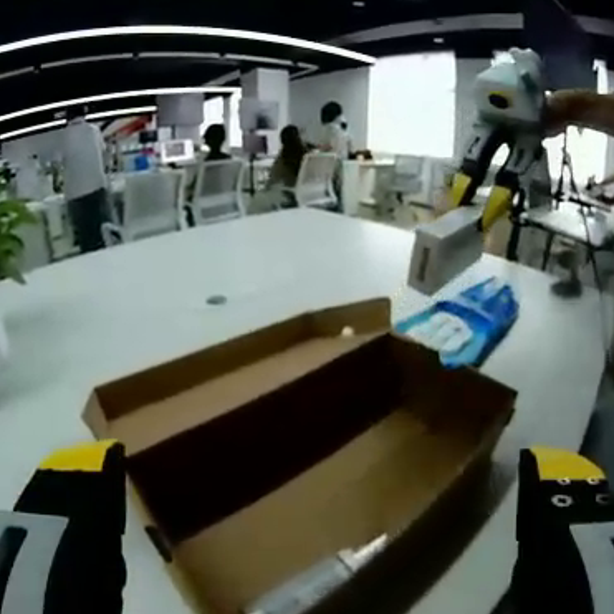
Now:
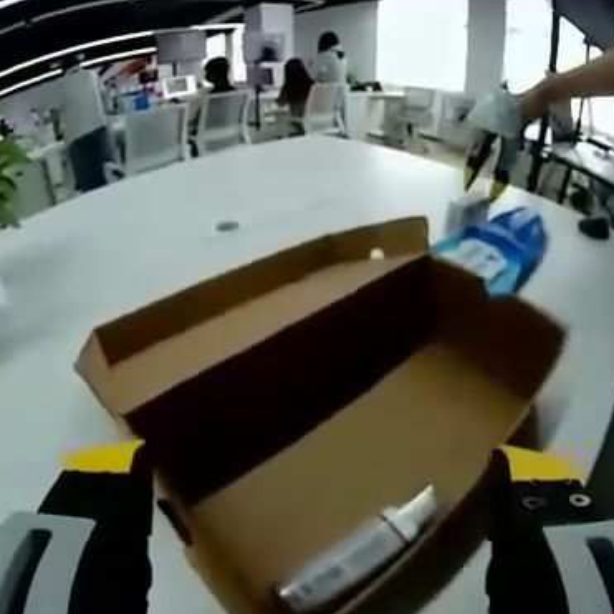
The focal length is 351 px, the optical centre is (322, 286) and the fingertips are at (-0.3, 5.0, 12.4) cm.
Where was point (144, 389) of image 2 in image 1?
[138, 441]
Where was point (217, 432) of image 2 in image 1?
[201, 481]
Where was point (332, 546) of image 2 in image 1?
[293, 578]
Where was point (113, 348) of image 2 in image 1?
[110, 405]
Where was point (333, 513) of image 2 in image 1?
[297, 555]
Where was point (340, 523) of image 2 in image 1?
[302, 561]
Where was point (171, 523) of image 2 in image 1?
[153, 543]
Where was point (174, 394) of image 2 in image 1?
[165, 446]
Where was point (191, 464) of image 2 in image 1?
[178, 507]
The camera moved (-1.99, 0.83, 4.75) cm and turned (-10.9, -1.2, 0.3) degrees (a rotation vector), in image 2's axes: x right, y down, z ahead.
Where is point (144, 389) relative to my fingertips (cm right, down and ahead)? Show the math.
Match in image 1: (138, 441)
Lens distortion: too large to triangulate
Estimated depth ≈ 19.8 cm
Right of the camera ≈ -11.5 cm
Down from the camera ≈ 6.6 cm
Offset = (right, down, depth) - fingertips = (-11.5, 6.6, 19.8) - (-0.3, 5.0, 12.4) = (-11.2, 1.6, 7.4) cm
Would the fingertips close on that exact spot? no
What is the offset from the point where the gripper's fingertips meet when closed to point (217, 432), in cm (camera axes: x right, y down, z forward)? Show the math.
Match in image 1: (201, 481)
Lens distortion: too large to triangulate
Estimated depth ≈ 22.3 cm
Right of the camera ≈ -7.4 cm
Down from the camera ≈ 10.2 cm
Offset = (right, down, depth) - fingertips = (-7.4, 10.2, 22.3) - (-0.3, 5.0, 12.4) = (-7.1, 5.2, 9.9) cm
Would the fingertips close on that exact spot? no
